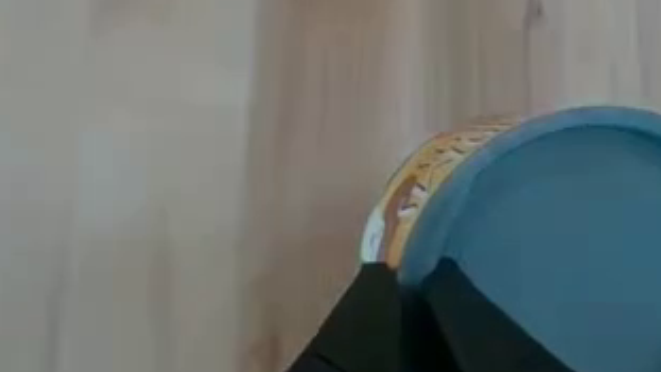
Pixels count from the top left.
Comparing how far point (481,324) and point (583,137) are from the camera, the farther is point (583,137).
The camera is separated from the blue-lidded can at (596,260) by 113 millimeters.
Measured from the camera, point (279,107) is 181 millimeters away.
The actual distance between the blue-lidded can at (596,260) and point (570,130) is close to 22 millimeters.
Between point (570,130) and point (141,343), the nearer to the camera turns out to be point (570,130).
